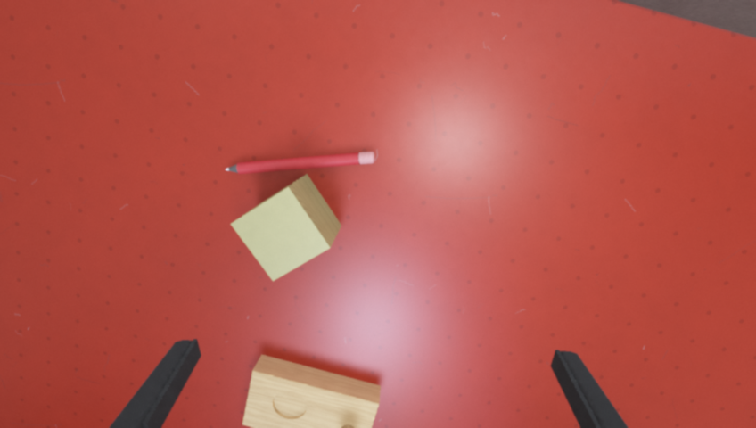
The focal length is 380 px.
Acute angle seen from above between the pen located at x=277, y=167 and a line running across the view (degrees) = 5
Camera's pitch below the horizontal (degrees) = 73
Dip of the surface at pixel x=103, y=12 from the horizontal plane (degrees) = 0
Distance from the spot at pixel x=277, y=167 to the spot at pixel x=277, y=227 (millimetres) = 57
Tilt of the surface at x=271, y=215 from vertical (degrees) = 90
